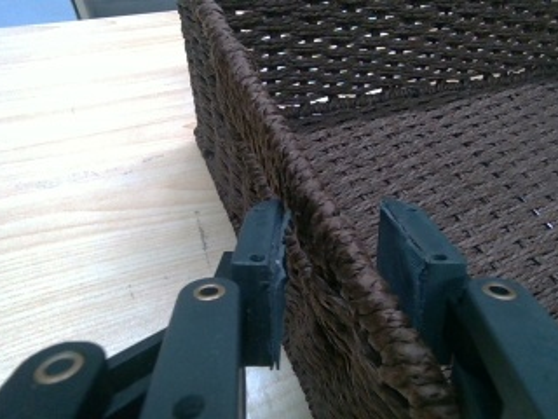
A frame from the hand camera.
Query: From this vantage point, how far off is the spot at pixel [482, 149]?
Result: 0.255 m
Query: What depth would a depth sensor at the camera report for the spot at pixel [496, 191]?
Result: 0.232 m
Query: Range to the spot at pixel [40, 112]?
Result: 0.289 m
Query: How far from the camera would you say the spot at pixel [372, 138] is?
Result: 0.256 m
